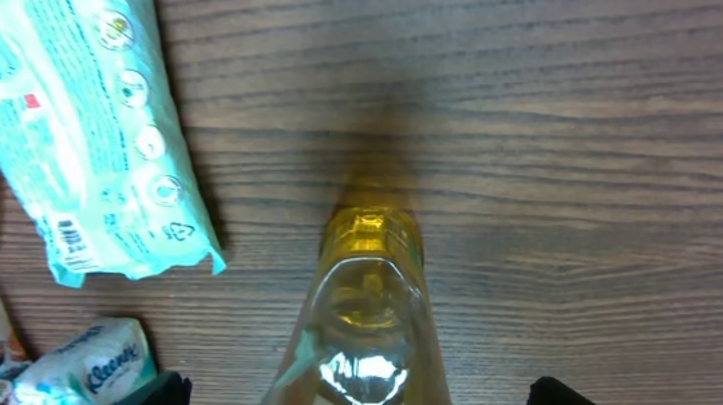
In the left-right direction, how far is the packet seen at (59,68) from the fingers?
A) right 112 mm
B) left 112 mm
B
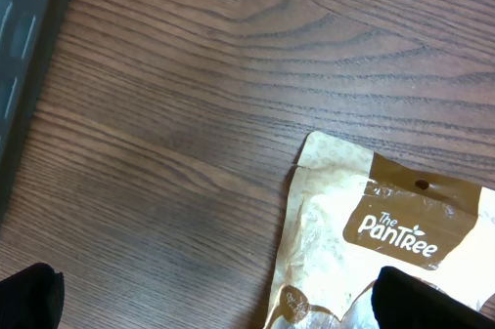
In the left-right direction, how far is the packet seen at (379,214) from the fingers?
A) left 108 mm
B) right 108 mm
B
